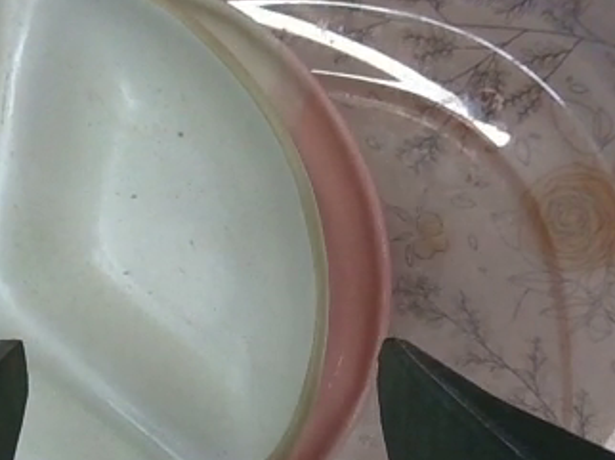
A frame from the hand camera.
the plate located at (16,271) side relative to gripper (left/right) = left
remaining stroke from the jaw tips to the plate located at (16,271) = 0.068m
